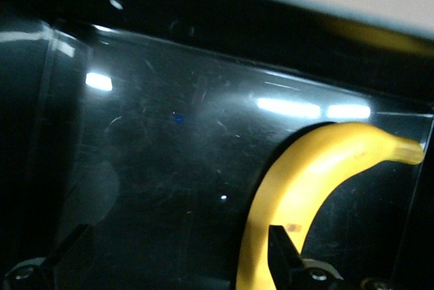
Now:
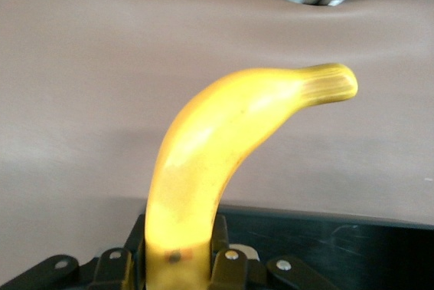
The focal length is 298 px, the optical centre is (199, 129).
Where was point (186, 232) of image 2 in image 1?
moved
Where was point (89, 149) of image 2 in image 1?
out of view
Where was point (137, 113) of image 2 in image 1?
out of view
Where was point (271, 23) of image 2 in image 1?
out of view
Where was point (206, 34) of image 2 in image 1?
out of view
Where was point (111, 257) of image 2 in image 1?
on the gripper
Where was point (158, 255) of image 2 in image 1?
moved
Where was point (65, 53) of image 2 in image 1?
out of view
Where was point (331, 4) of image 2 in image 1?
out of view
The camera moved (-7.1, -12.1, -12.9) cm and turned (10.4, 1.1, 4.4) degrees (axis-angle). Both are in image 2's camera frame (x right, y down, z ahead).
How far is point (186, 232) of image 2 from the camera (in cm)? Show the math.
Same point in image 1: it moved, so can't triangulate
Depth by eye ≈ 12.8 cm
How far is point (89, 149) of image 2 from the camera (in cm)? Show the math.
Same point in image 1: out of view, so can't triangulate
Depth by eye ≈ 36.0 cm
